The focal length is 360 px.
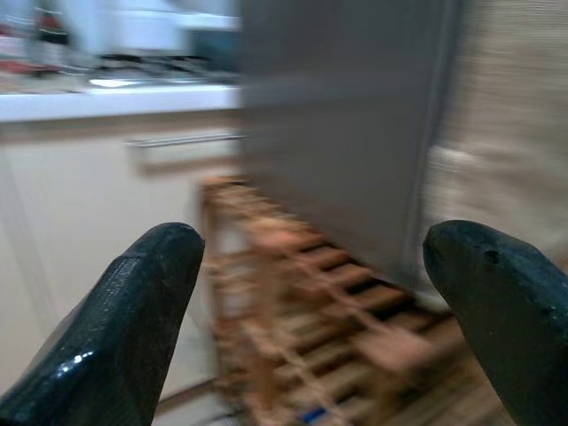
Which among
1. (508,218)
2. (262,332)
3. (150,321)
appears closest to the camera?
(150,321)

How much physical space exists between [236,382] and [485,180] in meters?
0.743

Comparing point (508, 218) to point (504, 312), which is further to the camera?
point (508, 218)

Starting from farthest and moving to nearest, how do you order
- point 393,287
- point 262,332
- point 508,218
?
point 262,332 > point 393,287 > point 508,218

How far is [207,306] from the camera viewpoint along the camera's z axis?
796 mm

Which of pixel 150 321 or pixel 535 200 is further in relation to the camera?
pixel 535 200

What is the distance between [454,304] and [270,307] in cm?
46.5

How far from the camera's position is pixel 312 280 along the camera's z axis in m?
0.432

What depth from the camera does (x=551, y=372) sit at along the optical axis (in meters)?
0.062

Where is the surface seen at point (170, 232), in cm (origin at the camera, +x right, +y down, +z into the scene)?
(-2.8, 0.6, 8.6)

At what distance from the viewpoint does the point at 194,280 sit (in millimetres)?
99

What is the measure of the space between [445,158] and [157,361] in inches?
11.44

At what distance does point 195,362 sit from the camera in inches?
33.18

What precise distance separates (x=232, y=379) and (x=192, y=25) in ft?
2.749

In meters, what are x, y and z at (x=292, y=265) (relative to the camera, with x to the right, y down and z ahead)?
(0.008, 0.071, 0.458)

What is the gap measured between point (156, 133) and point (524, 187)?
1.716 ft

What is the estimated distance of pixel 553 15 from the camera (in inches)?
9.22

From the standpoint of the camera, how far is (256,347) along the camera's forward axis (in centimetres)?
60.3

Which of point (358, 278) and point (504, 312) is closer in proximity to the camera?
point (504, 312)

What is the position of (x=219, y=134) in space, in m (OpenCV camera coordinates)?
(-0.120, -0.137, 0.647)

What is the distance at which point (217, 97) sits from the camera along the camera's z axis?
61.2 centimetres

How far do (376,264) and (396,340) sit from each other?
0.353 feet

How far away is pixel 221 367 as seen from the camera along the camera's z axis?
0.861m
